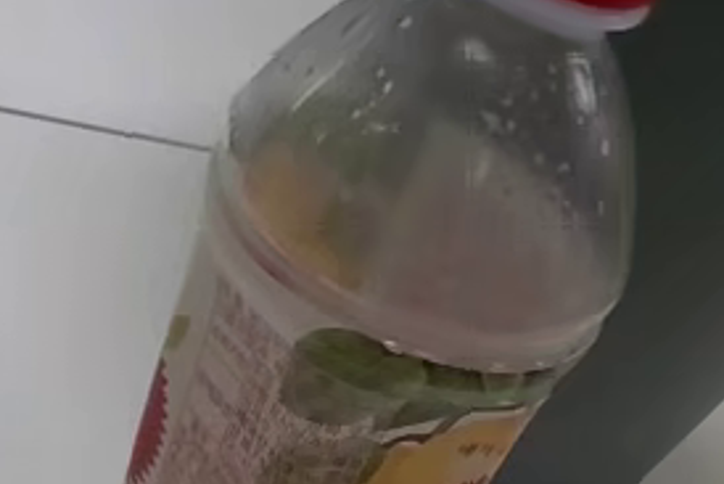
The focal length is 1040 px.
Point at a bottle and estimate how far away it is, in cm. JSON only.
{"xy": [387, 255], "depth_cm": 13.9}
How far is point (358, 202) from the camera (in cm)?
13.7
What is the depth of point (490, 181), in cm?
13.7
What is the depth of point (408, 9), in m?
0.136
